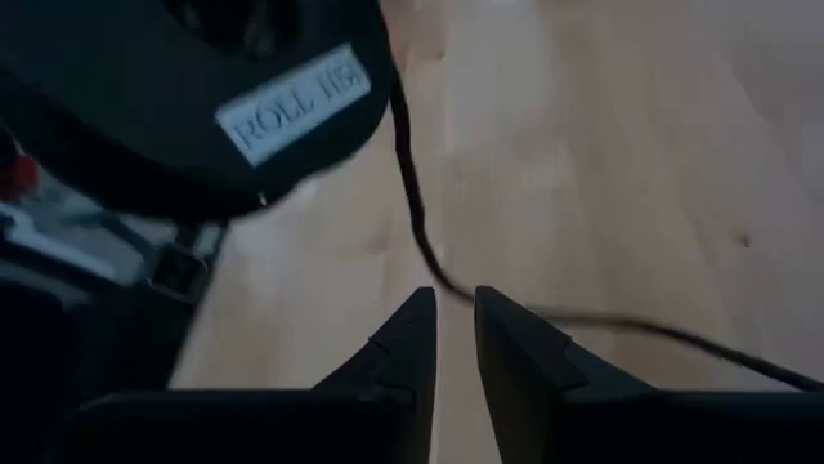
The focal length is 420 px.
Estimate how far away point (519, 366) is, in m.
0.071
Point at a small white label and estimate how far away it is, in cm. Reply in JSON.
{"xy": [271, 116], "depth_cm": 8.0}
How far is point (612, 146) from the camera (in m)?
0.233
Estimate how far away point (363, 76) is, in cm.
9.2
